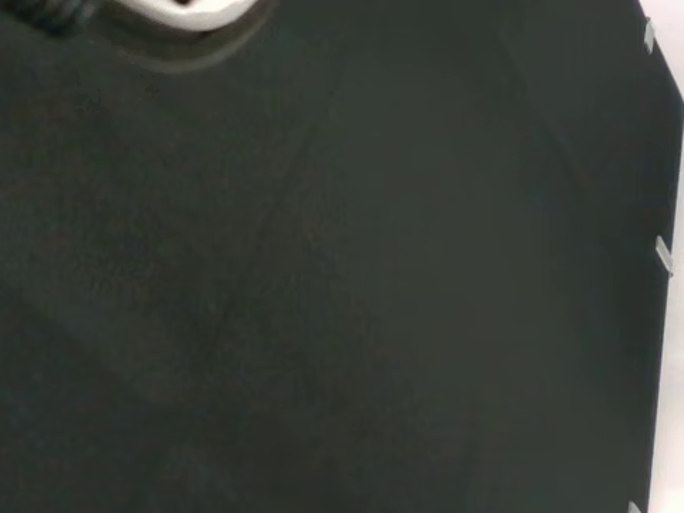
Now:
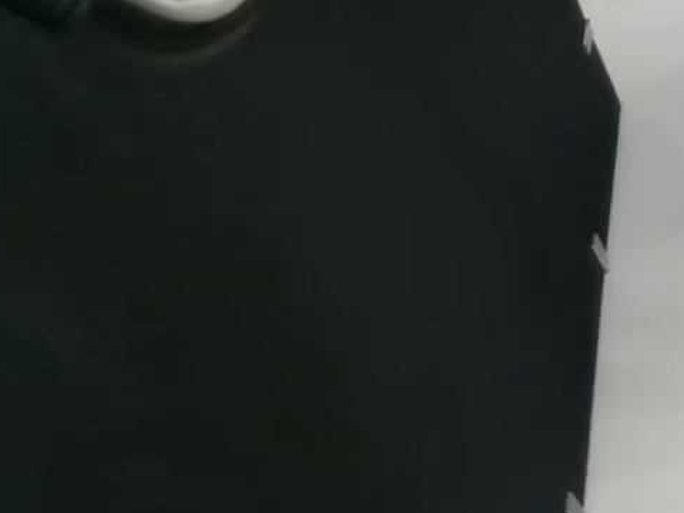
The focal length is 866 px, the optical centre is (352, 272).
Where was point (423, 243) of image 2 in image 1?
[473, 241]
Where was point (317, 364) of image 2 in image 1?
[363, 361]
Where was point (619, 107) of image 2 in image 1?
[683, 106]
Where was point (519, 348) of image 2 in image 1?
[578, 351]
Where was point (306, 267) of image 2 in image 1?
[351, 263]
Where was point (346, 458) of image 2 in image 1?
[394, 457]
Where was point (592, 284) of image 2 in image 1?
[656, 287]
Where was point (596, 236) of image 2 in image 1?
[660, 238]
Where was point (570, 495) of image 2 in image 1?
[633, 505]
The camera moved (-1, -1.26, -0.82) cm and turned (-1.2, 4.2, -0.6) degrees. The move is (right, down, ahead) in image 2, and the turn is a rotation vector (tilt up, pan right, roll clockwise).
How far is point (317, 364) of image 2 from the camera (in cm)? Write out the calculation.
In image 1: (363, 361)
Lens distortion: small
Corrected for the turn = (363, 361) rotated by (1.2, -4.2, 0.6) degrees = (299, 343)
Disparity in y = 343 - 364 = -21 px
Pixels from centre = 343 - 272 = 71 px
Depth = (focal length · move down - pixels from centre · move ahead) / disparity = (866 · (-1.26) - 71 · (-0.82)) / (-21) = (-1091.16 - (-58.22)) / (-21) = -1032.94 / (-21) = 49.2 cm
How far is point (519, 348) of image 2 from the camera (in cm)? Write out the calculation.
In image 1: (578, 351)
Lens distortion: small
Corrected for the turn = (578, 351) rotated by (1.2, -4.2, 0.6) degrees = (510, 334)
Disparity in y = 334 - 348 = -14 px
Pixels from centre = 334 - 272 = 62 px
Depth = (focal length · move down - pixels from centre · move ahead) / disparity = (866 · (-1.26) - 62 · (-0.82)) / (-14) = (-1091.16 - (-50.84)) / (-14) = -1040.32 / (-14) = 74.3 cm
